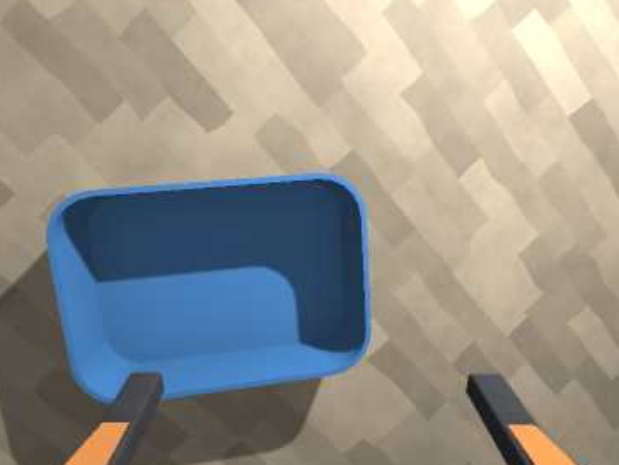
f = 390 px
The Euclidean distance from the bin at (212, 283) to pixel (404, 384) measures 27 cm.
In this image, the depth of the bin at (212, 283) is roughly 42 cm.
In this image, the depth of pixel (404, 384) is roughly 48 cm.
